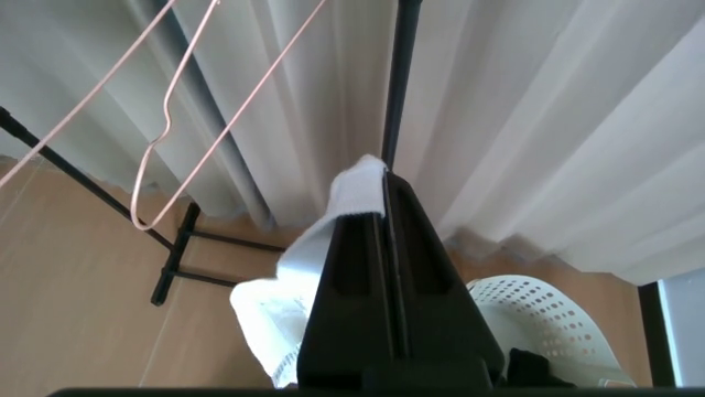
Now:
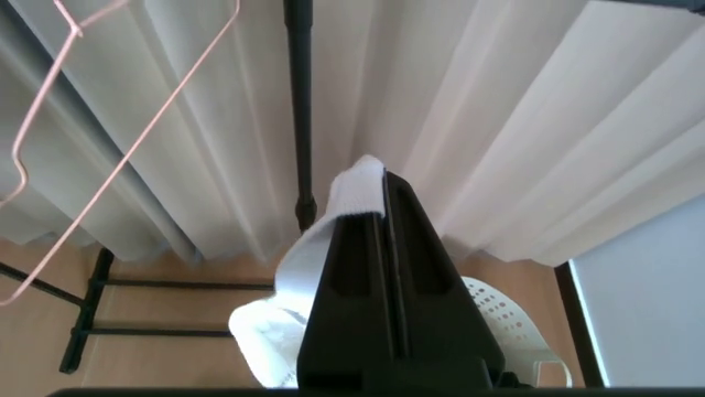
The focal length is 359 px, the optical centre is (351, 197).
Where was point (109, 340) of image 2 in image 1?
[190, 283]
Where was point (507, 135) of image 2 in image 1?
[605, 133]
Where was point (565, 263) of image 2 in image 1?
[653, 283]
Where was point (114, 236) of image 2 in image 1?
[202, 192]
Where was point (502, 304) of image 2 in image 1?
[571, 313]
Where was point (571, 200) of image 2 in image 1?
[671, 213]
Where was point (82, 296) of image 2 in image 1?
[172, 241]
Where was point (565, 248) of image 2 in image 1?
[653, 268]
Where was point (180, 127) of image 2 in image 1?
[273, 98]
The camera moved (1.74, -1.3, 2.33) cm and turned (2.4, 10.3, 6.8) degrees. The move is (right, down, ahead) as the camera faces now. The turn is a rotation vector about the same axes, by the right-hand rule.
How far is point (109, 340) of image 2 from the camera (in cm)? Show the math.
In image 1: (190, 283)
Lens distortion: small
Corrected for the turn = (190, 283) rotated by (-2.4, -10.3, -6.8) degrees = (116, 334)
Parallax in x = 116 − 109 = 7 px, too small to triangulate
Depth ≈ 117.4 cm
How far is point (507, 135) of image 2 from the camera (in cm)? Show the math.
In image 1: (605, 133)
Lens distortion: small
Corrected for the turn = (605, 133) rotated by (-2.4, -10.3, -6.8) degrees = (510, 131)
Parallax in y = 131 − 135 = -4 px, too small to triangulate
Depth ≈ 68.6 cm
